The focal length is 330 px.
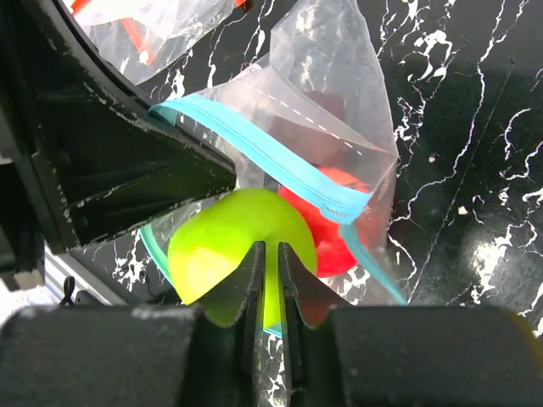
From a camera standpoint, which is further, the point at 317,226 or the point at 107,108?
the point at 317,226

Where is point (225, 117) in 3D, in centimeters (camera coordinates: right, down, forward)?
(-1.9, -3.4, 12.6)

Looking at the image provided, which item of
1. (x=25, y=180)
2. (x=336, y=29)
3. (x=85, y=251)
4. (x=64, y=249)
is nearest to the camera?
(x=25, y=180)

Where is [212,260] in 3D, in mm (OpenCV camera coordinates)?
(-29, 25, 155)

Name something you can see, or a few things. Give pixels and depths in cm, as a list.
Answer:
- lime green round fruit [229, 250]: 15.5 cm

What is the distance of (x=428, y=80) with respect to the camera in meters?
0.282

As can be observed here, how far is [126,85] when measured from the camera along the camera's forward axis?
126mm

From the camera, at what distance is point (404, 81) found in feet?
0.958

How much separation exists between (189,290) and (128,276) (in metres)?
0.360

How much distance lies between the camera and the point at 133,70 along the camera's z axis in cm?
46.9

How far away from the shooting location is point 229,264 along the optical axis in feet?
0.503

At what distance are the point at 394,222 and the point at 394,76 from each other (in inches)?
5.15

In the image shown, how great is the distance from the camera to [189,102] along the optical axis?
0.128 metres

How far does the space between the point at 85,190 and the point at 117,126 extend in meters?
0.027

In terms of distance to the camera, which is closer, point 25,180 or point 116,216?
point 25,180

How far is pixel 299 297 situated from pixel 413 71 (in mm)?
273

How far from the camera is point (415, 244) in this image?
0.284 m

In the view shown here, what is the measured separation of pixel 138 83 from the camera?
46.7 cm
